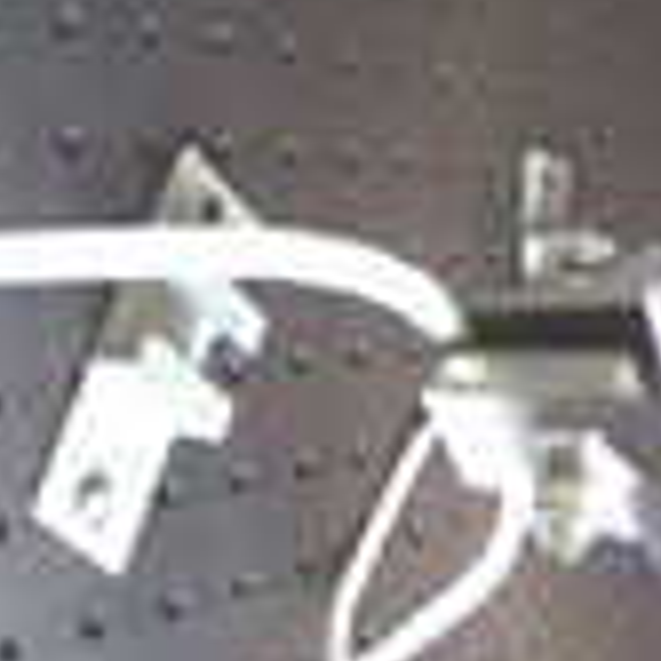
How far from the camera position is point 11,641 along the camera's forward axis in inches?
7.97

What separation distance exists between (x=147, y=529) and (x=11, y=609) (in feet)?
0.139

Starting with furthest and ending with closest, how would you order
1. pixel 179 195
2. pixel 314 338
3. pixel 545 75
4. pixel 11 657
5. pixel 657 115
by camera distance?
pixel 657 115 > pixel 545 75 > pixel 314 338 > pixel 179 195 > pixel 11 657

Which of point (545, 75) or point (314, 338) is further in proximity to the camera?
point (545, 75)

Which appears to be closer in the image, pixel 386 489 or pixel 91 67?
pixel 91 67

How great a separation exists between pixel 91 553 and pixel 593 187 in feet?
0.862

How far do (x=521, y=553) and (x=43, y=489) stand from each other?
0.666 feet

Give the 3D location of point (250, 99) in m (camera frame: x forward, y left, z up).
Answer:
(0.252, 0.024, 0.053)

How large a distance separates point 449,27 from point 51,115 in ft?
0.530

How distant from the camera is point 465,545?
312 millimetres

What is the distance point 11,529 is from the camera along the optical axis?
20.1 centimetres

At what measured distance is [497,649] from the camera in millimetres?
324

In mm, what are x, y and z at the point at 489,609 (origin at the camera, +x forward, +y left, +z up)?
(320, -64, -82)

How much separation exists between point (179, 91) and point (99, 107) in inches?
1.02

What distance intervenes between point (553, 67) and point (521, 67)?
0.024 meters

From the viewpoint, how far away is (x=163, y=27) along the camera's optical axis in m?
0.232

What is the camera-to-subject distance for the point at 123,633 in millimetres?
221

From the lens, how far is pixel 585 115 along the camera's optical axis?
0.371 metres

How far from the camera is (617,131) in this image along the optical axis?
15.24 inches

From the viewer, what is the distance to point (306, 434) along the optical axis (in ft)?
0.865

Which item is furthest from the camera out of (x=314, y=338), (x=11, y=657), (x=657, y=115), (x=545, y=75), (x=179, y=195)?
(x=657, y=115)

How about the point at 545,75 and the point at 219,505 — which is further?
the point at 545,75

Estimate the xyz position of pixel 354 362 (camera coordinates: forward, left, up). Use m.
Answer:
(0.283, -0.008, -0.008)
